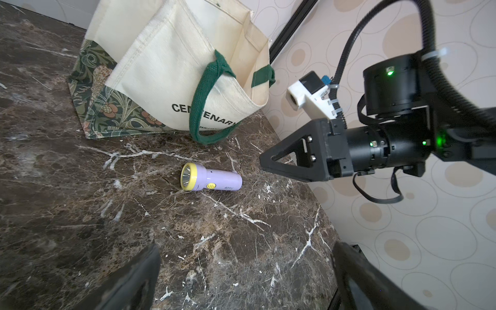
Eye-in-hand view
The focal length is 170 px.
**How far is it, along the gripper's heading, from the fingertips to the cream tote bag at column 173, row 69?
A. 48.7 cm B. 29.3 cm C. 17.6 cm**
C

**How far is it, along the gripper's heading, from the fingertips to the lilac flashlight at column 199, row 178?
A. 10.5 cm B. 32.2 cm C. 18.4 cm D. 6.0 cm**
C

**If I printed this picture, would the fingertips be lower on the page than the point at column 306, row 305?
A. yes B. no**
B

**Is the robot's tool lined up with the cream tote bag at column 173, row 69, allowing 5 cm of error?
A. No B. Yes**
A

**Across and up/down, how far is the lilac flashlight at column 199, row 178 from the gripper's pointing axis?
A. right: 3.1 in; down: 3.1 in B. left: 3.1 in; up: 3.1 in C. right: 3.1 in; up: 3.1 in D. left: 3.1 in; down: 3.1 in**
D

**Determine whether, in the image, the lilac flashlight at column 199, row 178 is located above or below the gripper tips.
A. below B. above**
B

